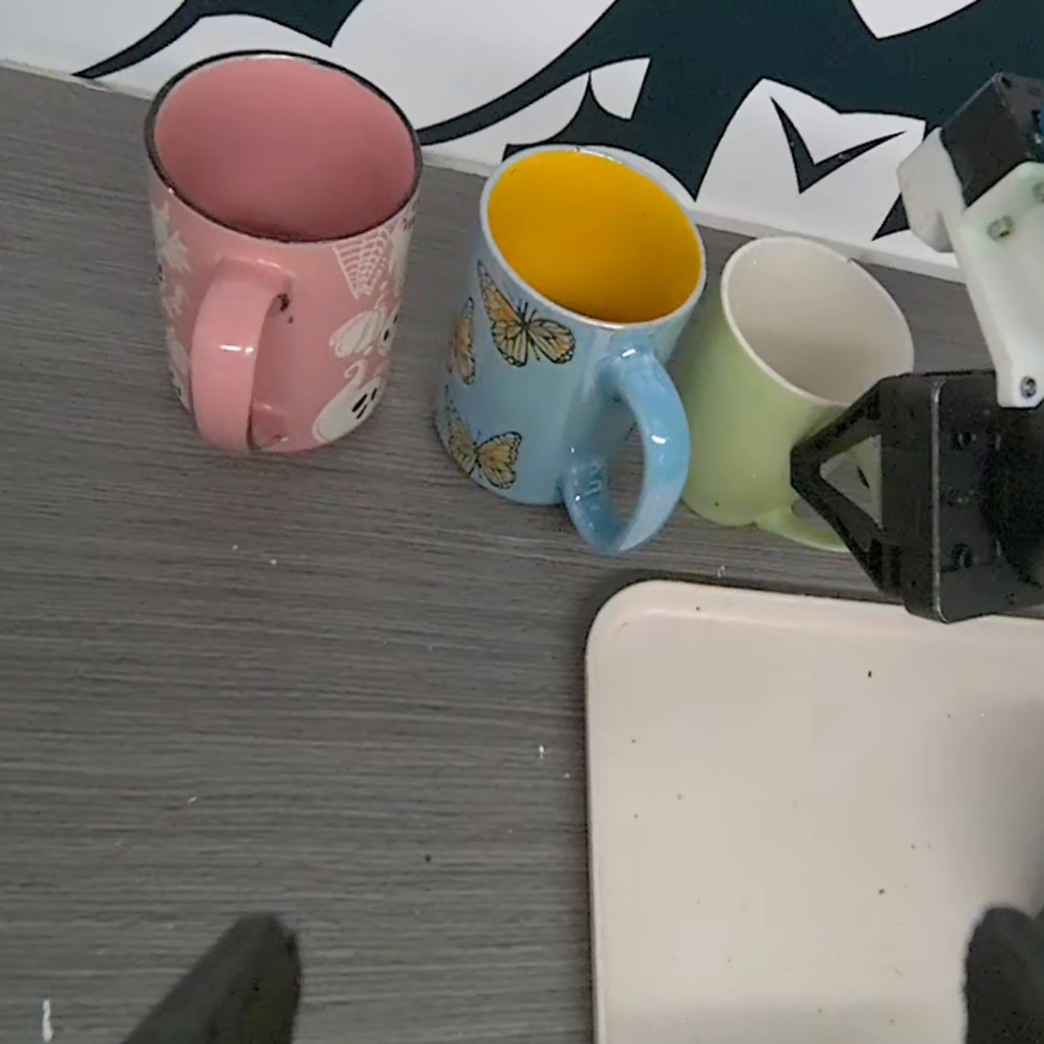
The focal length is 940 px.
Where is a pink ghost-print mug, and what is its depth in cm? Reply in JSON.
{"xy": [281, 147], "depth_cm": 34.9}
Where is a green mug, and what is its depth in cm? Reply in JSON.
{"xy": [798, 336], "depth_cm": 41.3}
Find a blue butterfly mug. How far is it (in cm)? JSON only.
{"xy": [591, 265], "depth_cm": 38.7}
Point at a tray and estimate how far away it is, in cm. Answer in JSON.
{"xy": [854, 769], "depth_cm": 38.2}
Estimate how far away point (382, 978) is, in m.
0.294
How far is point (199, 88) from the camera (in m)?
0.318
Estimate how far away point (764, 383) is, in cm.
35.1
